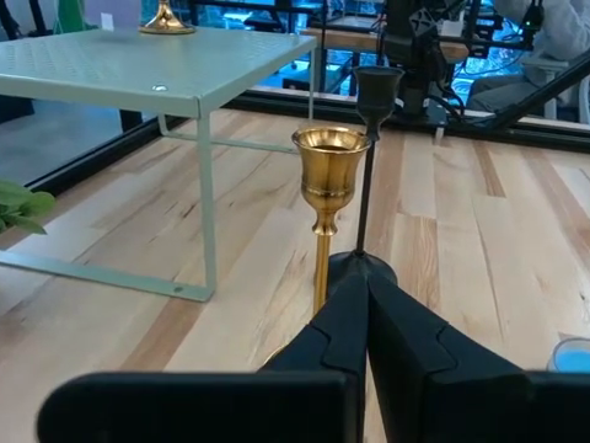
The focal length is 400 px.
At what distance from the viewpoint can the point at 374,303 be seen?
0.085 meters

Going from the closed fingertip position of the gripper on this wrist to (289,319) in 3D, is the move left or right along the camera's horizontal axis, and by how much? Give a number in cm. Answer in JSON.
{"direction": "left", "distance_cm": 2.4}

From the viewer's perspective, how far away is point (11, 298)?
1.051ft

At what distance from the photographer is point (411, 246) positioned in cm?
38.6

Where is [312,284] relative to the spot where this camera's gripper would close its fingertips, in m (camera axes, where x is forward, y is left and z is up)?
(0.228, 0.004, -0.033)

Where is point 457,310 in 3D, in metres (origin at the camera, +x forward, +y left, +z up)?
(0.309, -0.131, -0.072)

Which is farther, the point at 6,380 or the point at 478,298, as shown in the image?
the point at 478,298

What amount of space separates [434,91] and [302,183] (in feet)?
1.972

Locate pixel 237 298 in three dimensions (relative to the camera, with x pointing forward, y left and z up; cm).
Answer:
(32.3, 4.5, -6.1)

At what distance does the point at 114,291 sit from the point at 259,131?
40.4cm

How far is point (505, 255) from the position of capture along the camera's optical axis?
37.4cm

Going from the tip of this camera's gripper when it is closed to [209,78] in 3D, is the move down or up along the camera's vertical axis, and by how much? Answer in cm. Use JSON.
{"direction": "up", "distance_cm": 12.3}

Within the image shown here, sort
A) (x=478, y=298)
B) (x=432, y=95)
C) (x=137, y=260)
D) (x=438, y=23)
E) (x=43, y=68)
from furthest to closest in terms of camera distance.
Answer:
(x=432, y=95), (x=438, y=23), (x=137, y=260), (x=478, y=298), (x=43, y=68)

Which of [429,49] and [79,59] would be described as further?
[429,49]

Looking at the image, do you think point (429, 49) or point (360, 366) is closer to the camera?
point (360, 366)

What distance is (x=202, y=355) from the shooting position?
0.274m

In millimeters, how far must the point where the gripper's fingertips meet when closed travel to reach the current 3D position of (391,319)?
32

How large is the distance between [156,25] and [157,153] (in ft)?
0.552

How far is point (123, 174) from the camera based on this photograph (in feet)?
1.686

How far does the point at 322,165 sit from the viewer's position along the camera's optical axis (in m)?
0.163

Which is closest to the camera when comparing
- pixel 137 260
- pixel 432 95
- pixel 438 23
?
pixel 137 260

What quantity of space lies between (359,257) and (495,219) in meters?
0.200

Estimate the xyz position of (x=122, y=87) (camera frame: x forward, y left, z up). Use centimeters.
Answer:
(25.3, 10.5, 8.2)

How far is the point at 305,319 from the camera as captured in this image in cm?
30.2

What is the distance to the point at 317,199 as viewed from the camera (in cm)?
17.4

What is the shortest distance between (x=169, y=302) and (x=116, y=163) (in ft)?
0.974

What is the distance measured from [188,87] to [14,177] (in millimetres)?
2924
